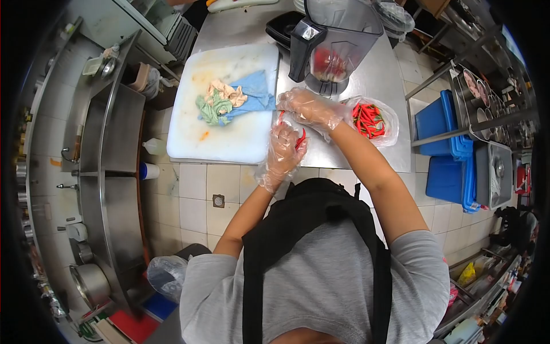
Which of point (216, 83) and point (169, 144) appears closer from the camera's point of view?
point (216, 83)

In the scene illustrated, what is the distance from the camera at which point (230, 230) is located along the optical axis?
0.391 m

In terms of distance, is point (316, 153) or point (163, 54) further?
point (163, 54)

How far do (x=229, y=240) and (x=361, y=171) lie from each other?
0.319 meters

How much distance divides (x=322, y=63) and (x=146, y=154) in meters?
1.610

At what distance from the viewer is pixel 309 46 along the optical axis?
23.4 cm

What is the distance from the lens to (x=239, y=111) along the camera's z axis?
1.491ft

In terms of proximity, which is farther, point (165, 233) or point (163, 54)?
point (165, 233)

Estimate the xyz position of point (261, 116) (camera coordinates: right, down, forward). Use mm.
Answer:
(-44, -154, 463)

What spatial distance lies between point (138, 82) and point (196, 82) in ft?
3.229

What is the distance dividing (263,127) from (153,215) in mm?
1801

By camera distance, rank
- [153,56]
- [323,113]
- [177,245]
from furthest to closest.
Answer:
[177,245] > [153,56] > [323,113]

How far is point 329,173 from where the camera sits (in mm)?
1347

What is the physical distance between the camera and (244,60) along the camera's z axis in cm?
46.9

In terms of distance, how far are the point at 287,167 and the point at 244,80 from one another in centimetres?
28.7

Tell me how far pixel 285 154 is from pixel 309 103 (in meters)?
0.136

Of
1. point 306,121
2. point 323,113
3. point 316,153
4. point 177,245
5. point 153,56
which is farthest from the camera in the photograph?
point 177,245

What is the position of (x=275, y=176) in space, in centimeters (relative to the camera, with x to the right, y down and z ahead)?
(-0.6, 1.0, 43.4)

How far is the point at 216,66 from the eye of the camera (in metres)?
0.479

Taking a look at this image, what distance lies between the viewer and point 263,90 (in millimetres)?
459

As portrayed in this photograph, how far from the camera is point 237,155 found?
1.537ft

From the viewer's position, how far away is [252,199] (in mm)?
422

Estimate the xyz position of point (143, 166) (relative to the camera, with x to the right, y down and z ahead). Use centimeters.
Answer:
(-122.3, -5.0, 126.0)
